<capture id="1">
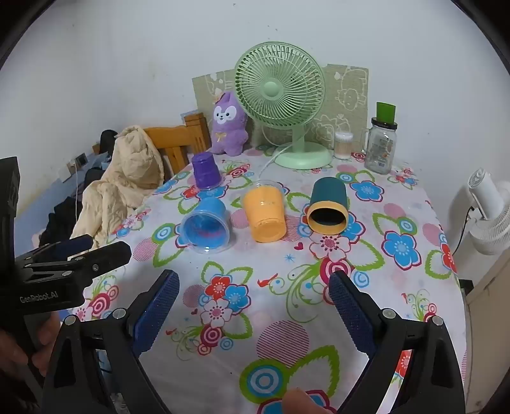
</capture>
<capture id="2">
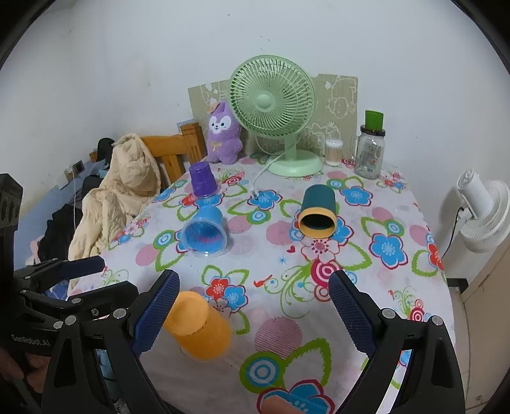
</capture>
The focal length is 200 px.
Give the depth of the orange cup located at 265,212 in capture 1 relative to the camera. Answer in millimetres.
286 mm from the camera.

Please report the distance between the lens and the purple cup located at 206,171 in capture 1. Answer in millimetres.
437 mm from the camera.

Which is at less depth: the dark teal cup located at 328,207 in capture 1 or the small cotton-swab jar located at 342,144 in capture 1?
The dark teal cup sits closer.

